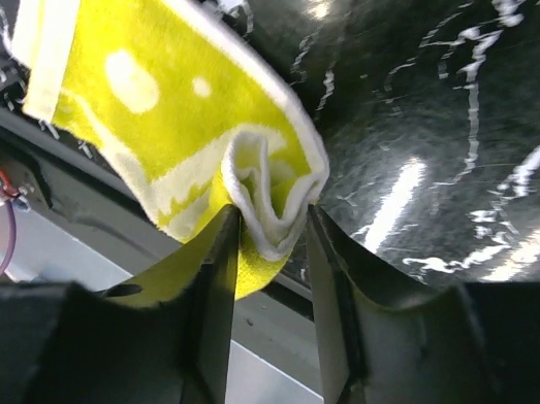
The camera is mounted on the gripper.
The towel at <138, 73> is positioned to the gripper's left.
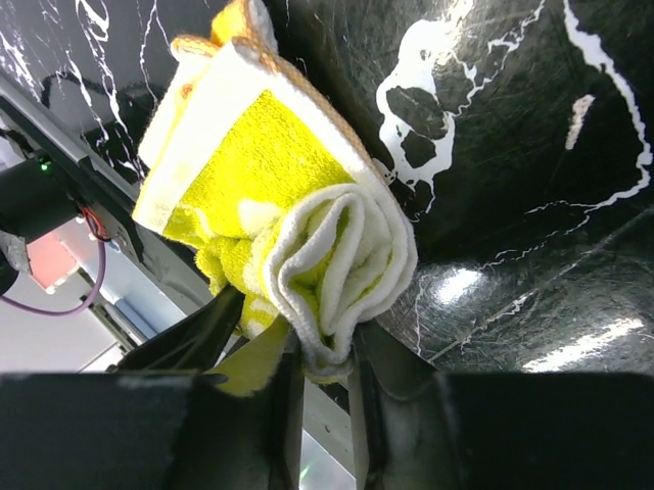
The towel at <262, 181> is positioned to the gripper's left.
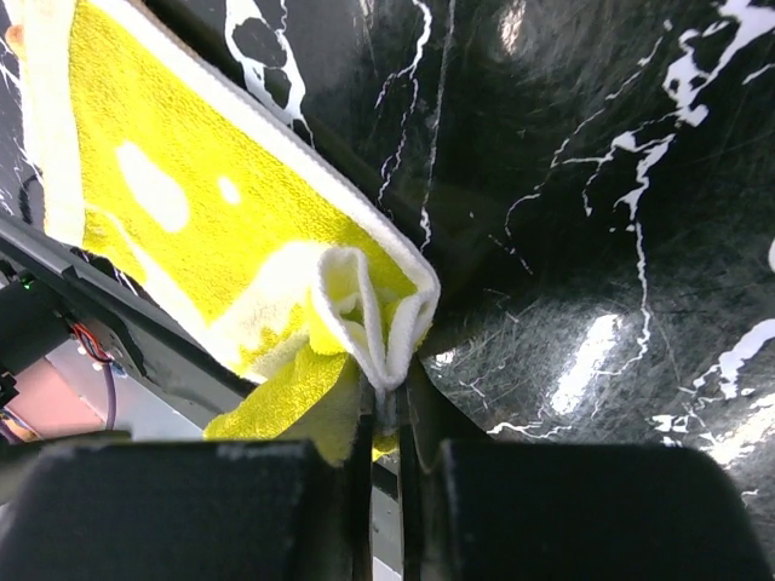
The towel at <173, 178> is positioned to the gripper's left.
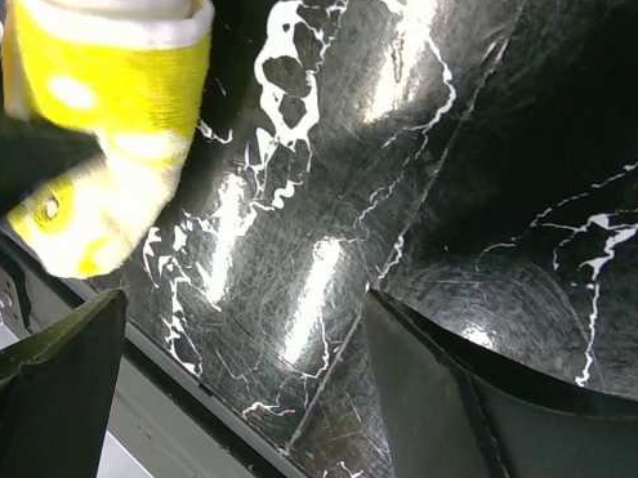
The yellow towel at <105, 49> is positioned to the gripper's left.
